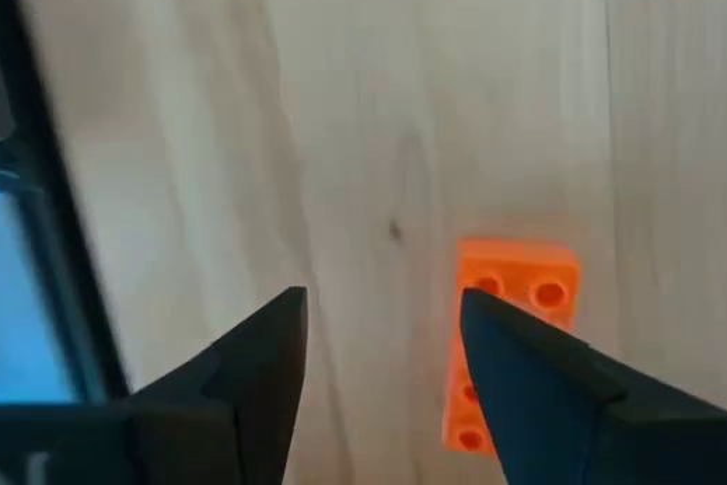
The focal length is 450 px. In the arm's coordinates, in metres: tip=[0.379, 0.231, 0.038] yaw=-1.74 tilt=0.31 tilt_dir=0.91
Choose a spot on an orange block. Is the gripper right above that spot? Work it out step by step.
Orange block: pixel (523, 271)
Spot straight below the gripper: (410, 258)
Error right in the image ≈ 0.033 m
Error up in the image ≈ 0.003 m
Image right, in the arm's axes = (cos(yaw), sin(yaw)) = (cos(-1.74), sin(-1.74)) = (-0.168, -0.986)
Image up, in the arm's axes = (-sin(yaw), cos(yaw)) = (0.986, -0.168)
Move = error right × image right + error up × image up = 0.033 × (-0.168, -0.986) + 0.003 × (0.986, -0.168) = (-0.003, -0.033) m
New position = tip + move = (0.379, 0.231) + (-0.003, -0.033) = (0.376, 0.198) m
Length of the move = √((-0.003)² + (-0.033)²) = 0.033 m
Lined up (within 0.02 m)? 0.033 ≥ 0.02, so no
